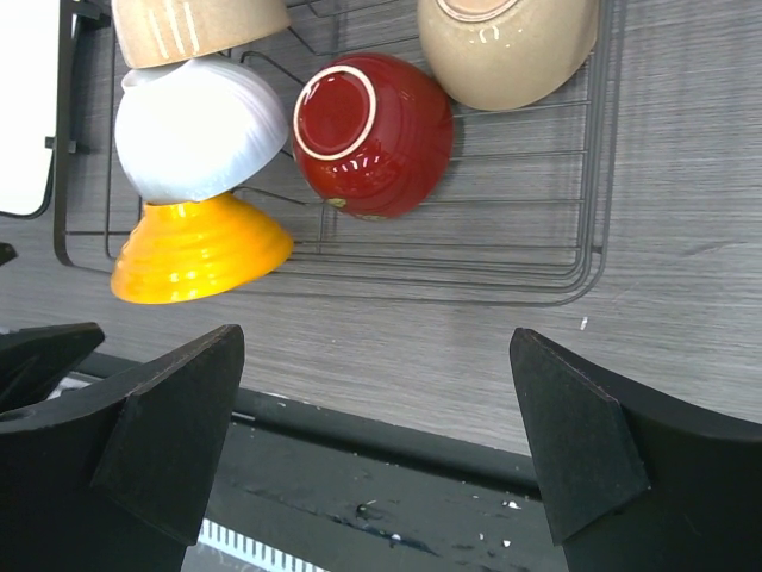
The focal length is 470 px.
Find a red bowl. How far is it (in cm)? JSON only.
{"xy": [372, 116], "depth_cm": 27.3}
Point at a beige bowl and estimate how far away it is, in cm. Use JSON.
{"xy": [498, 54], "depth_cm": 25.7}
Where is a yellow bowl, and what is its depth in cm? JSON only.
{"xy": [188, 250], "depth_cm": 28.1}
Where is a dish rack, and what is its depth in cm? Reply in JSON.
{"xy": [512, 231], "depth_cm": 32.2}
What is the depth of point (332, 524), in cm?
38.6
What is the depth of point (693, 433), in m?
0.07
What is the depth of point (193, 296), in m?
0.28
